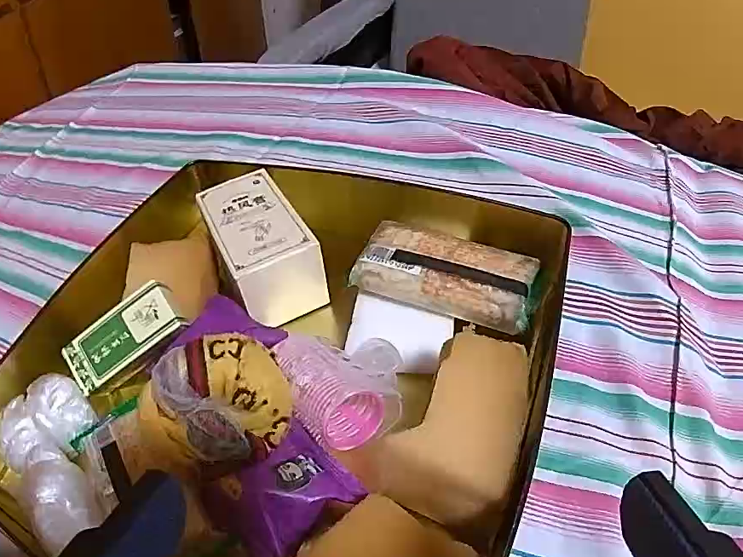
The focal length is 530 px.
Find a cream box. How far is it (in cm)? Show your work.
Position in the image: (261, 242)
Edge pixels: (224, 266), (309, 228)
Span in pixels = √((309 − 224)² + (266 − 228)²) = 93 px
Actual span ≈ 5.4 cm
Distance from the camera = focal length × actual span ÷ span in pixels = 530 × 5.4 ÷ 93 = 30.8 cm
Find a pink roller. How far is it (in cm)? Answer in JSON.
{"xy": [337, 396], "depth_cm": 23.0}
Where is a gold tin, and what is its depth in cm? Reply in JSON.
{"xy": [554, 268], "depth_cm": 28.6}
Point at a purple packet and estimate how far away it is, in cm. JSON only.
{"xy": [293, 490], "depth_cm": 20.7}
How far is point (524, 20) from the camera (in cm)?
86.4
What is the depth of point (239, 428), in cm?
20.6
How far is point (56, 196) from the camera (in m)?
0.441
